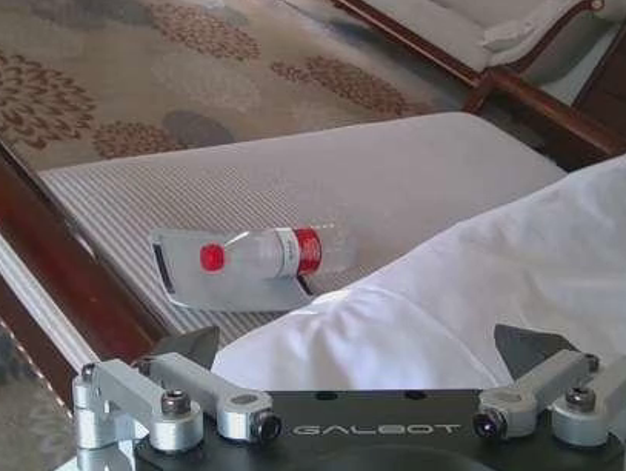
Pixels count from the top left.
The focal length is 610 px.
1. Is the spot at (x=249, y=66) more remote from the camera than the spot at (x=137, y=208)? (Y/N)
Y
2. Where along the depth axis is the spot at (x=356, y=307), counting from the camera in m? Roughly is fine.
Approximately 0.48 metres
3. Guess how far the spot at (x=365, y=22) is from the lens. [m] Roughly is fine.
Approximately 4.02 metres
4. The spot at (x=560, y=6): how much farther than the spot at (x=448, y=242) in m? Roughly is fine.
Approximately 2.19 metres
5. What's the camera's distance to the spot at (x=245, y=322) in m? Roughly is fine.
Approximately 0.69 metres
